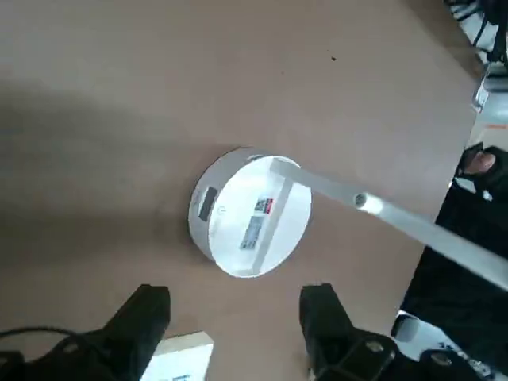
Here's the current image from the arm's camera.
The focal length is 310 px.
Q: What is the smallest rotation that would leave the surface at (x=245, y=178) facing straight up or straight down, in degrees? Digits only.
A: 3
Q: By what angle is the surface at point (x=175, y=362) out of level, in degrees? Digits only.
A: 3
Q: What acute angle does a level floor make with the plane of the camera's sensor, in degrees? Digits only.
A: 41
